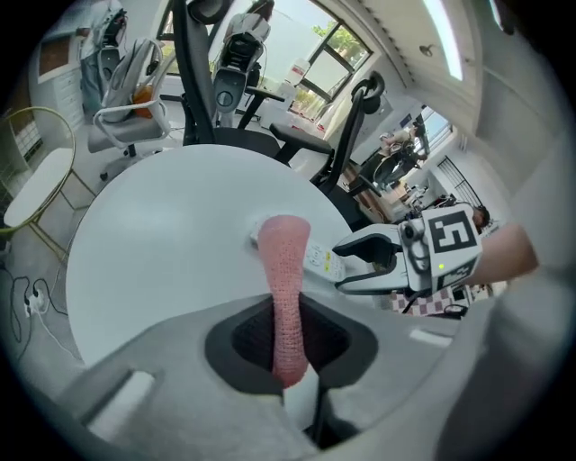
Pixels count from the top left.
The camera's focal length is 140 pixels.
- I want to know how far pixel [272, 264] is from the camera. Reply in plain English.
- It's about 10 centimeters away.
- Please determine how far apart pixel [272, 264] and pixel [284, 204] are. Reply in plain English.
- Around 17 centimeters.
- the depth at pixel [299, 106]? Reply in plain English.
- Estimated at 224 centimeters.
- Pixel [282, 221] or pixel [378, 207], which one's closer? Reply in plain English.
- It looks like pixel [282, 221] is nearer.
- Tell me if pixel [358, 109] is farther away than pixel [408, 179]. Answer yes or no.
- No
